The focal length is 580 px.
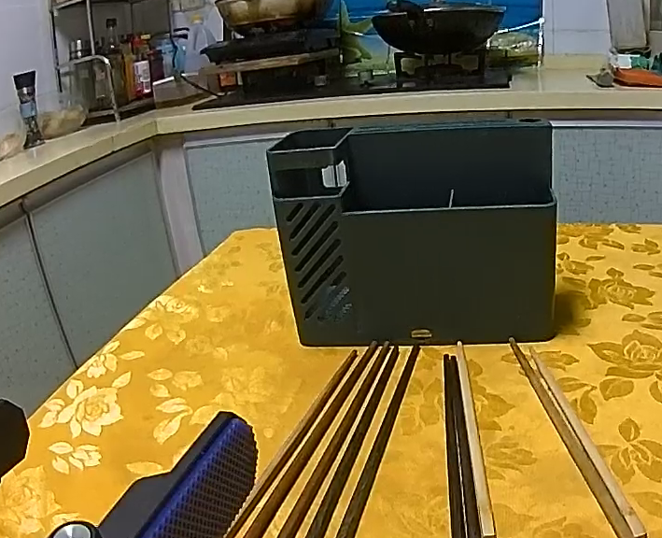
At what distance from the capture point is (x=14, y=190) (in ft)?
2.89

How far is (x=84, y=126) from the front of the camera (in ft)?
4.67

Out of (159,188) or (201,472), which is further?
(159,188)

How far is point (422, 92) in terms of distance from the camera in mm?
1117

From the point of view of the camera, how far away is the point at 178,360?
486 mm

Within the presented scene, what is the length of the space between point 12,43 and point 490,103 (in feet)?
3.93

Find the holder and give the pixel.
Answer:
[429, 248]

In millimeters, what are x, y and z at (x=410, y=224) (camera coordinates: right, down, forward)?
(56, -32, 408)

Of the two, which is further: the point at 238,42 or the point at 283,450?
the point at 238,42

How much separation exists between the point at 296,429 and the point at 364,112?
875 millimetres

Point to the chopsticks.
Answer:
[331, 492]

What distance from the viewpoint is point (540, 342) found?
16.73 inches

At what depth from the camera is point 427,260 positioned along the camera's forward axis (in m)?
0.42

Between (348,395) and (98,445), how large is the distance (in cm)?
19.2

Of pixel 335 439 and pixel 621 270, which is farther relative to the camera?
pixel 621 270

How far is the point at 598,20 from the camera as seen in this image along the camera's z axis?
4.515 ft

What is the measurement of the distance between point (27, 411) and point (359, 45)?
1.30 metres

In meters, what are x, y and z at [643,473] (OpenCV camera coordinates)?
(0.171, 0.119, 0.276)

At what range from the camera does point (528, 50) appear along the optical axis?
4.823 feet
